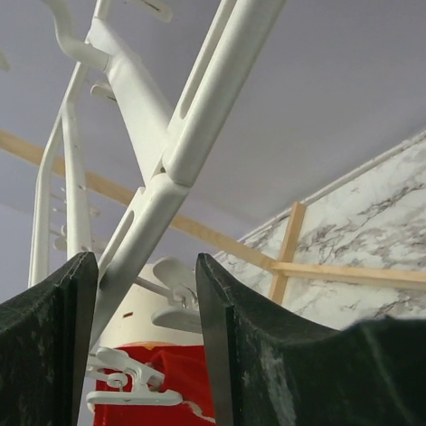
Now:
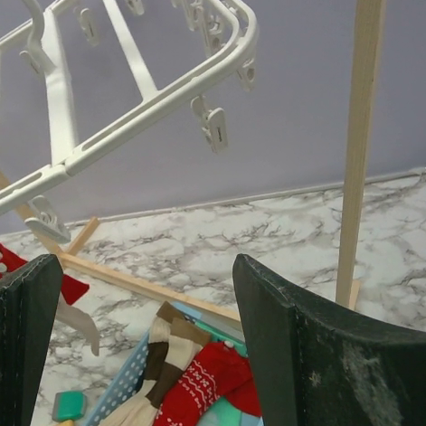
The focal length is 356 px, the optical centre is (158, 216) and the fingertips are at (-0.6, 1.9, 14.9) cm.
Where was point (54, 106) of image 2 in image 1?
[125, 99]
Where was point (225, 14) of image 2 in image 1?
out of view
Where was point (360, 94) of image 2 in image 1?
out of view
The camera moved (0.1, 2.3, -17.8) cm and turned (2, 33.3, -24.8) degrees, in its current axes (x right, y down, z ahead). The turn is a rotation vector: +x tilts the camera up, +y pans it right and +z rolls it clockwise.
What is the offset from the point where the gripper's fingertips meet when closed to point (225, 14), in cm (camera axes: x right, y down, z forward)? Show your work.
Match in image 1: out of view, so can't triangulate
Depth by eye ≈ 27.4 cm
Right of the camera ≈ 5.3 cm
Down from the camera ≈ -15.8 cm
From the fingertips = (right, down, depth) − fingertips = (5.3, -15.8, 27.4) − (-0.6, 1.9, 14.9) = (5.9, -17.7, 12.5) cm
Is that point where the fingertips would close? no
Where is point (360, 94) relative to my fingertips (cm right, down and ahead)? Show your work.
Match in image 1: out of view, so can't triangulate
Depth by eye ≈ 21.4 cm
Right of the camera ≈ 12.3 cm
Down from the camera ≈ -7.5 cm
From the fingertips = (right, down, depth) − fingertips = (12.3, -7.5, 21.4) − (-0.6, 1.9, 14.9) = (12.9, -9.4, 6.5) cm
Is that point where the fingertips would close? no
